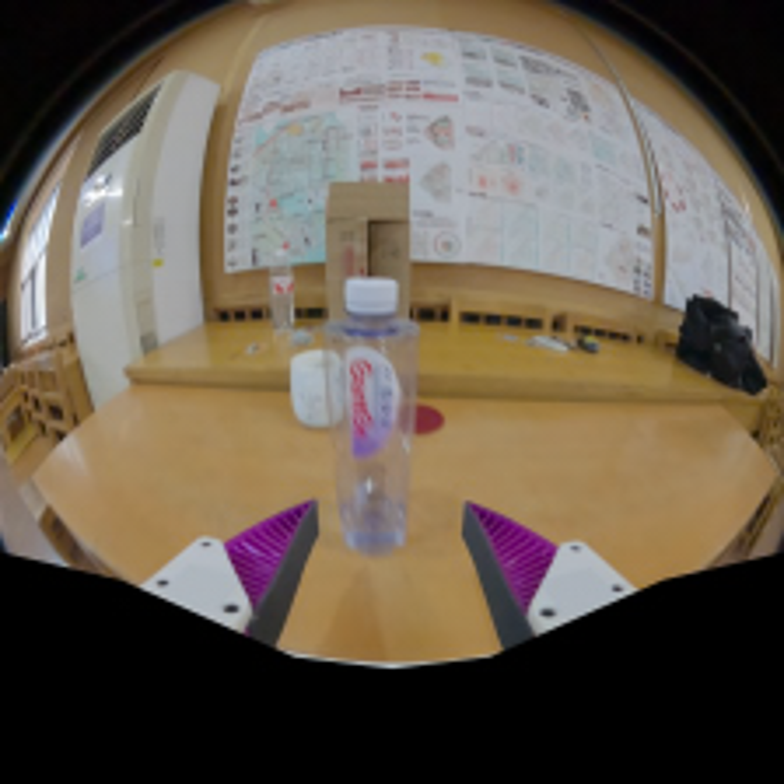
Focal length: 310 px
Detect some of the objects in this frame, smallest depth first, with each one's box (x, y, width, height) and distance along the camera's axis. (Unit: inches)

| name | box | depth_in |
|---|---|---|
| clear plastic bottle | [326, 276, 94, 277] | 7.1 |
| red round coaster | [416, 406, 28, 28] | 19.3 |
| brown cardboard box | [326, 182, 84, 136] | 27.1 |
| clear plastic bottle | [270, 245, 24, 87] | 28.9 |
| wooden chair | [553, 312, 91, 31] | 36.5 |
| wooden chair | [452, 294, 101, 38] | 36.8 |

